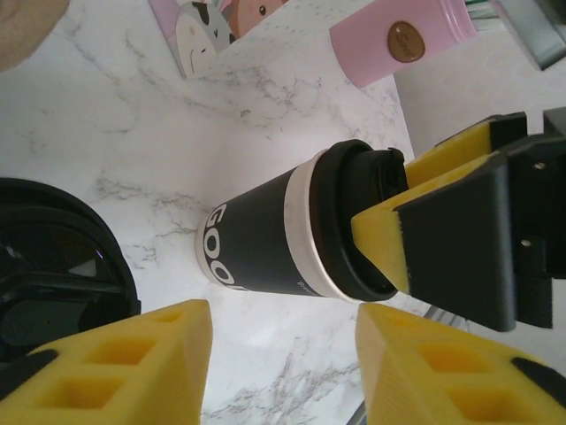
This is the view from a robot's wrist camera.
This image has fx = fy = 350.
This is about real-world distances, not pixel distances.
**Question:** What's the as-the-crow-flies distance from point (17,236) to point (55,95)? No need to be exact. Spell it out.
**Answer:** Thirteen centimetres

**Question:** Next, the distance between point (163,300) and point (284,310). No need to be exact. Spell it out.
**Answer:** Twelve centimetres

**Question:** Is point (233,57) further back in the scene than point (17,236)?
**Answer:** Yes

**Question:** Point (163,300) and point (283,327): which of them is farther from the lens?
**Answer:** Point (283,327)

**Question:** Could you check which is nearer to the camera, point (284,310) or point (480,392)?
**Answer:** Point (480,392)

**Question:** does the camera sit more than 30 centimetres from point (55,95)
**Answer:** No

